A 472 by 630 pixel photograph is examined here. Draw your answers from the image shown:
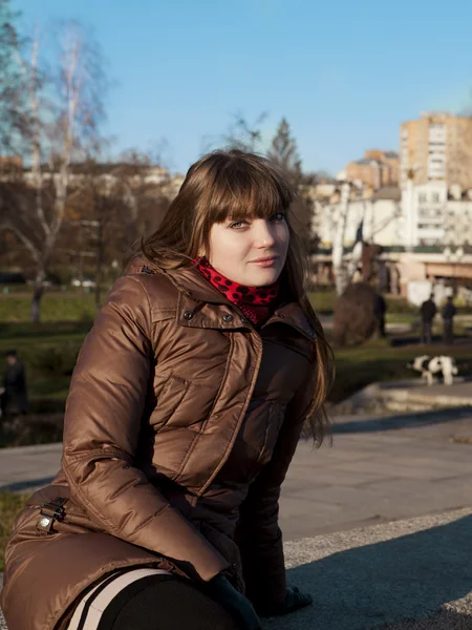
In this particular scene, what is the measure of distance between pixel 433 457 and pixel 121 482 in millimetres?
7159

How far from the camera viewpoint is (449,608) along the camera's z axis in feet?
10.9

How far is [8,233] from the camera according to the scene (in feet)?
169

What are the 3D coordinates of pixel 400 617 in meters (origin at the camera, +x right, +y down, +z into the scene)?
(0.48, 0.89, 3.20)

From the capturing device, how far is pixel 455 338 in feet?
105

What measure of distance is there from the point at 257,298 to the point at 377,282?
68992 mm

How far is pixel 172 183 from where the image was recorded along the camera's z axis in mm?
57188

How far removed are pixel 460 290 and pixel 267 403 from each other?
61885 mm

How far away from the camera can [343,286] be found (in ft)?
146

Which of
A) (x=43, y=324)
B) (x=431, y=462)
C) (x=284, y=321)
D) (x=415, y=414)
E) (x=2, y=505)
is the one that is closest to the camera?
(x=284, y=321)

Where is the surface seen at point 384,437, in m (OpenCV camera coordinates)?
(1.47, 1.21, 10.73)

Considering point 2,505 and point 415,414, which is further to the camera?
point 415,414

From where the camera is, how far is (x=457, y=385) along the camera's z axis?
17.2 metres

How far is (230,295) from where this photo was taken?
2.73m

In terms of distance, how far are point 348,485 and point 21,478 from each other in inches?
98.5

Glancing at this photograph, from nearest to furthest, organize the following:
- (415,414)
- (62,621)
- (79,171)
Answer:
(62,621) < (415,414) < (79,171)

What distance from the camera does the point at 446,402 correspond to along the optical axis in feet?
50.1

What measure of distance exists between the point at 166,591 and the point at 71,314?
42311mm

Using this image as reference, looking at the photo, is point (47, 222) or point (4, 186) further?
point (47, 222)

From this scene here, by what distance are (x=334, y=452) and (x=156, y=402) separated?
7.11 meters

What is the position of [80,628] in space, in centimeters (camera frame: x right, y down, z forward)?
(-33, 67, 231)

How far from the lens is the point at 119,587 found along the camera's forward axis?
7.60ft

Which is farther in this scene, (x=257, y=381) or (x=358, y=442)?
(x=358, y=442)
